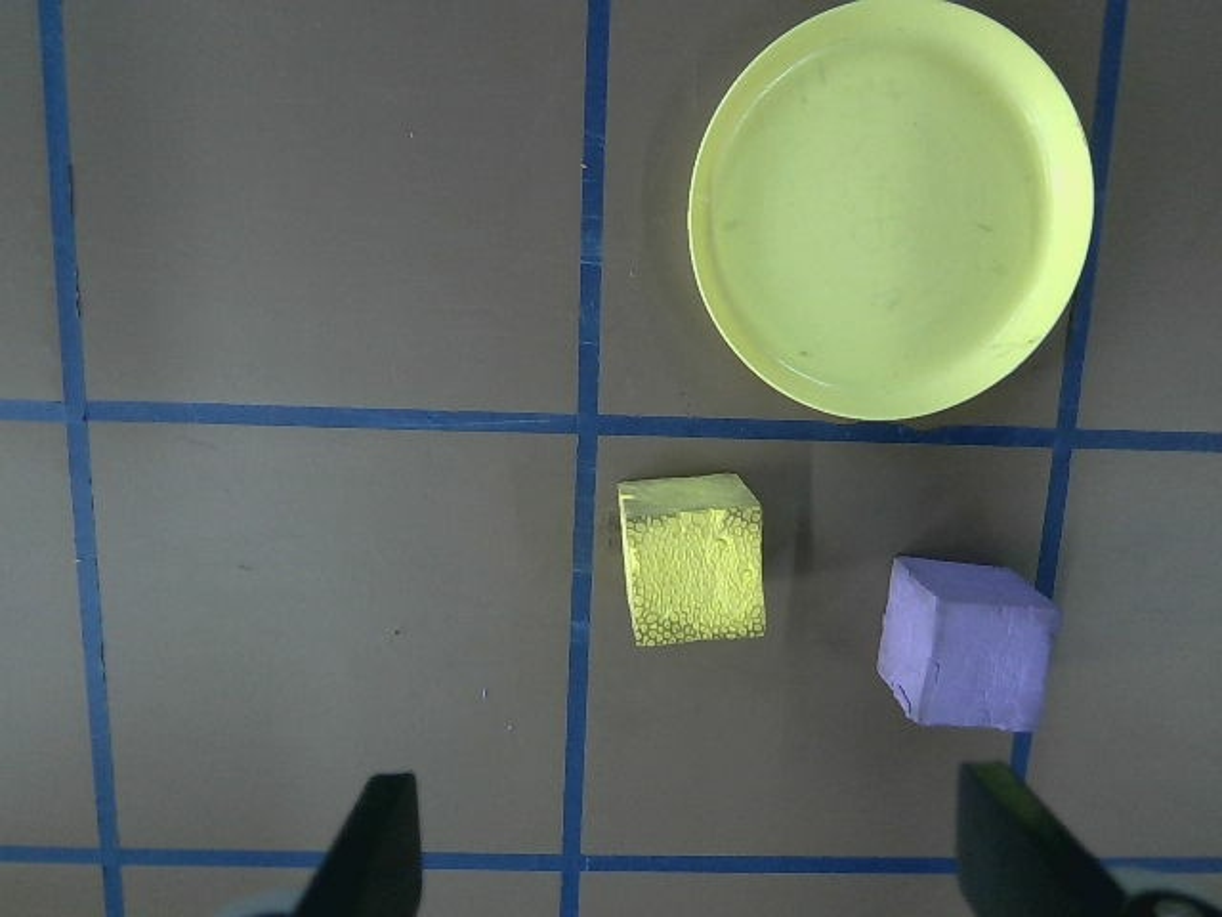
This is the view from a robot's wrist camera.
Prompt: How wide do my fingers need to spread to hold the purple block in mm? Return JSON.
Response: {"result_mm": 77}

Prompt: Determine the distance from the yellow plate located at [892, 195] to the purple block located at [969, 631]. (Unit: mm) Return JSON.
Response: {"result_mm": 204}

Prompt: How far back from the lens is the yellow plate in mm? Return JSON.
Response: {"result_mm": 414}

